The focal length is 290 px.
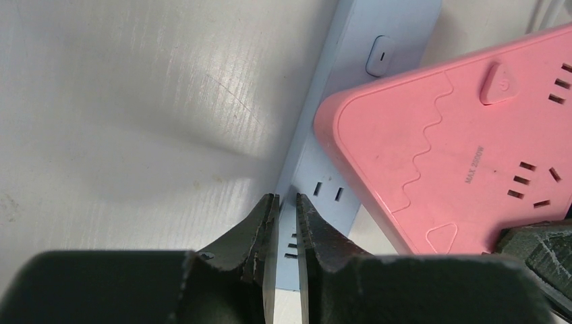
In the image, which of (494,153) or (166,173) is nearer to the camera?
(494,153)

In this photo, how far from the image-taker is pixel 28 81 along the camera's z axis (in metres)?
0.124

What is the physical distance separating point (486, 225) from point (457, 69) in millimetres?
67

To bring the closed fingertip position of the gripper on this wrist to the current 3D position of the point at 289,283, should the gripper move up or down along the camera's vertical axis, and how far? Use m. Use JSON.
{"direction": "down", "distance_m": 0.048}

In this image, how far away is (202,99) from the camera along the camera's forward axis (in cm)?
14.9

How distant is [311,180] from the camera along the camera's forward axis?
0.150 meters

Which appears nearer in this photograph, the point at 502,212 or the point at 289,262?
the point at 502,212

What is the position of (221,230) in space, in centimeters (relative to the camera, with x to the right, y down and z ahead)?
(-3.8, 4.2, 17.7)

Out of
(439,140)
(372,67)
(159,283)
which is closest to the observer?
(159,283)

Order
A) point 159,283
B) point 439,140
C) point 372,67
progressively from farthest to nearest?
point 372,67 → point 439,140 → point 159,283

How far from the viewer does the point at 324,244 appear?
84 mm

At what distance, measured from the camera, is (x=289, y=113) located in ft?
0.546

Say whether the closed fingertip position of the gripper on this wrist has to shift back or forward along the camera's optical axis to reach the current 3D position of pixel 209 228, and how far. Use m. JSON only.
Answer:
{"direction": "forward", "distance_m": 0.025}

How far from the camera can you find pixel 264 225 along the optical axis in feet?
0.333

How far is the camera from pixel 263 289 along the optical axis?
0.267 feet

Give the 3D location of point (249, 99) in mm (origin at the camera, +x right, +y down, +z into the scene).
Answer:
(-18, -32, 156)

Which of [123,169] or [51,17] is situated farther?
[123,169]

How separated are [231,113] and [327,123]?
5.9 cm

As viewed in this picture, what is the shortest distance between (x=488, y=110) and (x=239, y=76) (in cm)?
11.3

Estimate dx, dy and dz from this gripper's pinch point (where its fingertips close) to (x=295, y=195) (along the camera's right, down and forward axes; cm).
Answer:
(0.7, -0.1, 0.2)

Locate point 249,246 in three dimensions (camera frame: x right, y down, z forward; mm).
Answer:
(-10, 24, 83)

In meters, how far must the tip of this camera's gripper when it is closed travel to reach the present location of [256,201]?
0.032

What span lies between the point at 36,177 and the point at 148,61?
2.90 inches

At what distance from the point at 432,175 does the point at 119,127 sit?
142mm

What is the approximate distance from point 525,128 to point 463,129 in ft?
0.097

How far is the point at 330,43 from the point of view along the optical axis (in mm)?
146

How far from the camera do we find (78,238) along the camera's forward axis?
151 millimetres
